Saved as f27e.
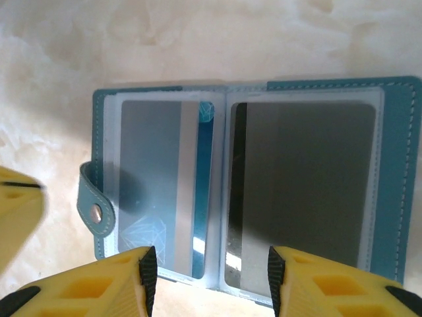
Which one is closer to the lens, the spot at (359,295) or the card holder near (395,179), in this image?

The spot at (359,295).

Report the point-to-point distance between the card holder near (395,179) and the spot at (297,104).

~4.8 cm.

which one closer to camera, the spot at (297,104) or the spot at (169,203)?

The spot at (297,104).

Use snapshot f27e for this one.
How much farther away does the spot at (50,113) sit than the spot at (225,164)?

~5.5 cm.

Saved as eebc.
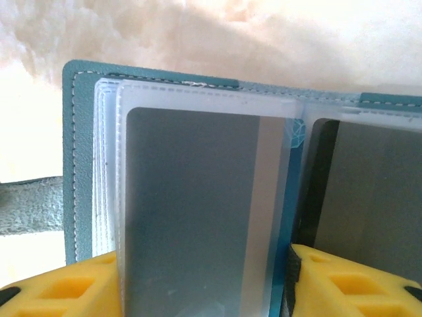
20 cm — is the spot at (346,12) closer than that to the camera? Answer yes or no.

Yes.

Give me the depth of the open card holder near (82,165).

~8.9 cm.

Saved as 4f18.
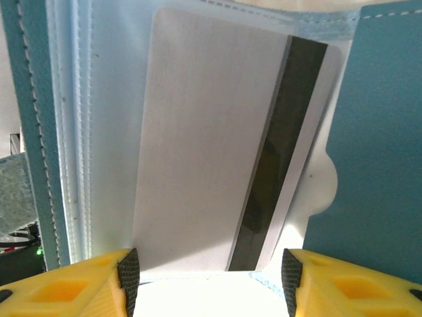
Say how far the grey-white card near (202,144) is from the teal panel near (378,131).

~5.0 cm.

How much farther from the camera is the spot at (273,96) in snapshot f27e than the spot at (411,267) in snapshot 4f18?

4.4 cm.

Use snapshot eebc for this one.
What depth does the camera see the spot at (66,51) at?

~18.1 cm.

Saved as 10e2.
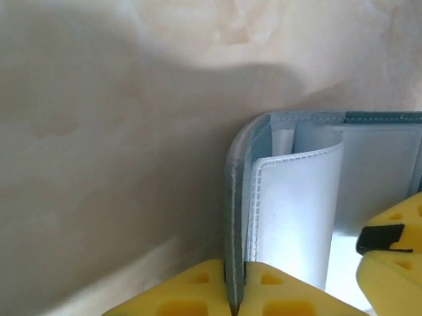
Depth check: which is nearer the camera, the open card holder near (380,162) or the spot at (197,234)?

The spot at (197,234).

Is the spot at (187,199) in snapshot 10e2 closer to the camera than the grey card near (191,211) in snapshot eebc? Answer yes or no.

No.

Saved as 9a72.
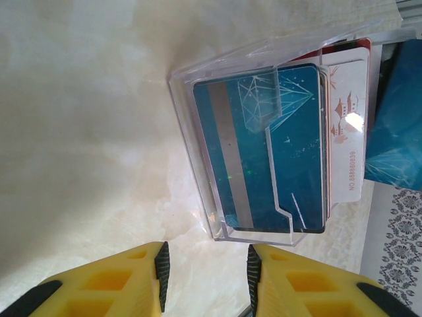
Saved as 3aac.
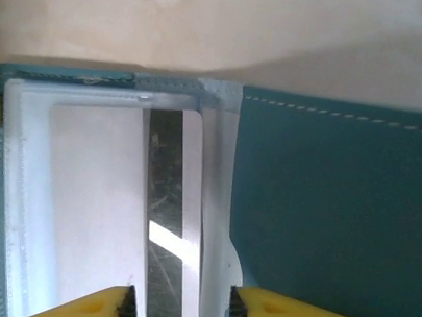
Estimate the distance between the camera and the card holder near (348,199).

~9.7 cm.

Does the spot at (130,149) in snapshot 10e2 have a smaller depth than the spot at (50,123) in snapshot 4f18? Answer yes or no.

No.

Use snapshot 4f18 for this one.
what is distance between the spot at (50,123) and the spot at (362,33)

~8.9 cm.

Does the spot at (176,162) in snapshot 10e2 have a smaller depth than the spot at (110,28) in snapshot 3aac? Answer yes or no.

Yes.

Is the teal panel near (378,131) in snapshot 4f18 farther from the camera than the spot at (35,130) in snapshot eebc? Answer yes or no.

No.

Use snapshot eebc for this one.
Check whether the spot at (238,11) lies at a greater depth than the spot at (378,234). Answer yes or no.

Yes.

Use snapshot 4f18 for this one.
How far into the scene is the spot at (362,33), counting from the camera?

~7.6 cm.

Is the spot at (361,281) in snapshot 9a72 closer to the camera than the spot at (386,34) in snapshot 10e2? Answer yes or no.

Yes.

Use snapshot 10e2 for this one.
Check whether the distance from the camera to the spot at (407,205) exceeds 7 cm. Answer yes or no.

Yes.

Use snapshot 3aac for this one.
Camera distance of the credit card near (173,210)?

~12.3 cm.

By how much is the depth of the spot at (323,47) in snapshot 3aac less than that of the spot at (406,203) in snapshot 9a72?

47.0 cm.

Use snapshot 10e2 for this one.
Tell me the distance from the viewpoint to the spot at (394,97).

~18.4 cm.

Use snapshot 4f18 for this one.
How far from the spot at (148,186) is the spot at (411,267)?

~7.6 cm.

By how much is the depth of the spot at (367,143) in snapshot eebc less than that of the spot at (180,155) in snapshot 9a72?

5.6 cm.

